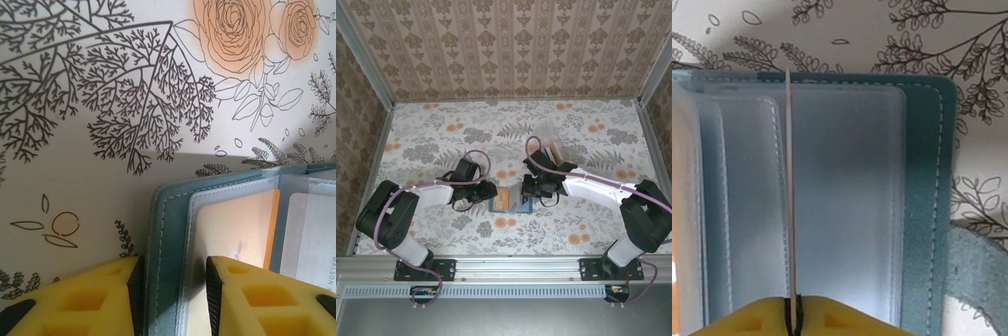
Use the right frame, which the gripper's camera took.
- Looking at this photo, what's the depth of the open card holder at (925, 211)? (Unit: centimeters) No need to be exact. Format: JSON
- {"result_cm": 14}
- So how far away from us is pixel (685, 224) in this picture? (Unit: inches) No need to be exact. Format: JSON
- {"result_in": 6}
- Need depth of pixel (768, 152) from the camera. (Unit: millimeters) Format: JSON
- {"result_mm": 142}
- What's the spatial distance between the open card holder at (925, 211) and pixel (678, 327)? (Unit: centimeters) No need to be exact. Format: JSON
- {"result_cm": 10}
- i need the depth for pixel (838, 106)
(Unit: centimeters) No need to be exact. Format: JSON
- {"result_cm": 14}
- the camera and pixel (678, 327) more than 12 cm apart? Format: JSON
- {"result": true}
